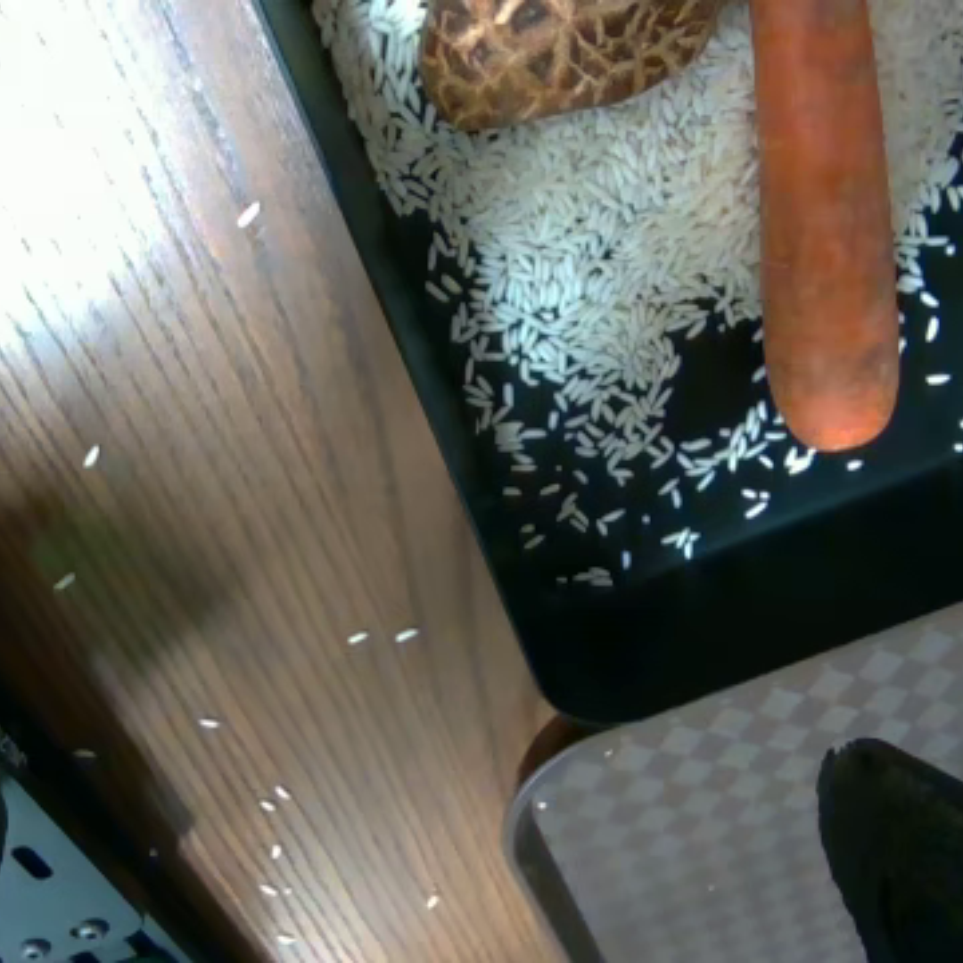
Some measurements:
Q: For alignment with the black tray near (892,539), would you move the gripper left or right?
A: right
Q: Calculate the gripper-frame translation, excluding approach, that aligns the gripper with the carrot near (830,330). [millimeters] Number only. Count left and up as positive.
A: -92, 19
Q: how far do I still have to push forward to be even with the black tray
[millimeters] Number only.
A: 142
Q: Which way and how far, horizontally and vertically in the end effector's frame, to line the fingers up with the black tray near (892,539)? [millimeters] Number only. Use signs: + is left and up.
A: -135, -49
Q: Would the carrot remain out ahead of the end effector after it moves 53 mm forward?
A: yes
